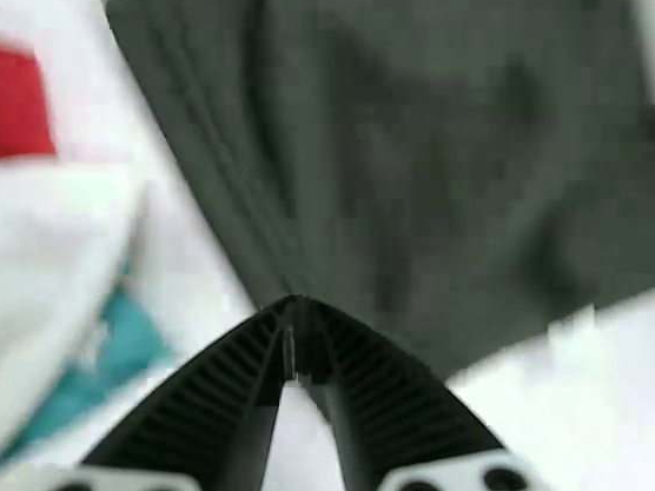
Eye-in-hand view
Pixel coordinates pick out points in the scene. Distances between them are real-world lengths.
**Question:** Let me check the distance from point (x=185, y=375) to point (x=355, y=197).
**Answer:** Somewhere around 9.7 centimeters.

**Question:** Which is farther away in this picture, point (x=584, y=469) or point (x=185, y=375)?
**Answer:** The more distant is point (x=584, y=469).

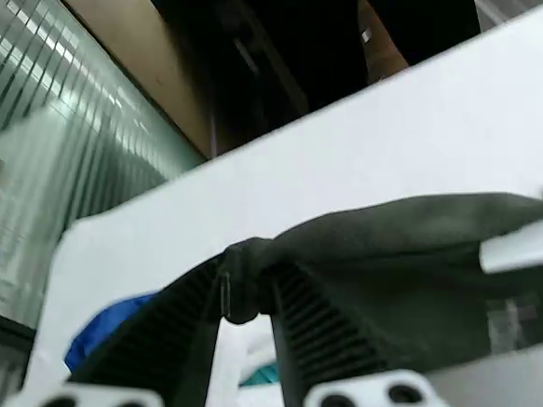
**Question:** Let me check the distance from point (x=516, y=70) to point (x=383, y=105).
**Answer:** Somewhere around 15.2 centimeters.

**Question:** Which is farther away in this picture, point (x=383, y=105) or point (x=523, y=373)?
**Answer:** The more distant is point (x=383, y=105).

